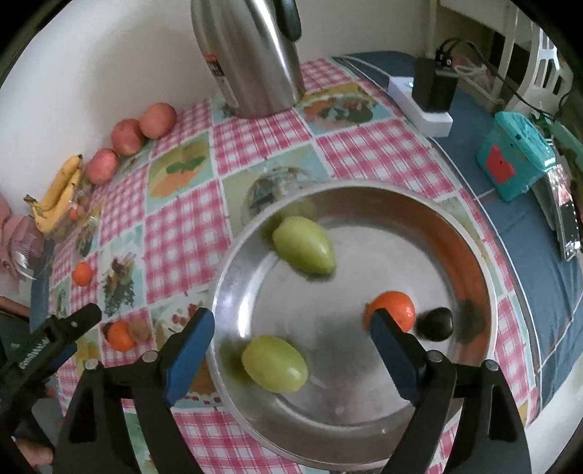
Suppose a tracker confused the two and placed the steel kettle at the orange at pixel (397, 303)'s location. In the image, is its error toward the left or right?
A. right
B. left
A
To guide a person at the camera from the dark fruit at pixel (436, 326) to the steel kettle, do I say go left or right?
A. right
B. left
B
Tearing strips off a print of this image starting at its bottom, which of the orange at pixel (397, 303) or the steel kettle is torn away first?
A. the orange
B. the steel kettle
A
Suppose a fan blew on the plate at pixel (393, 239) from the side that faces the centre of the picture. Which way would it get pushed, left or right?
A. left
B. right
B
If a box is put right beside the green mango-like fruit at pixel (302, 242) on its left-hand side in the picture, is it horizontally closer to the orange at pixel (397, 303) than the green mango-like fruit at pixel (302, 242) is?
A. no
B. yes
A
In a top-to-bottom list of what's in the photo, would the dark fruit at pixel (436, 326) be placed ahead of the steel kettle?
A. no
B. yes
A
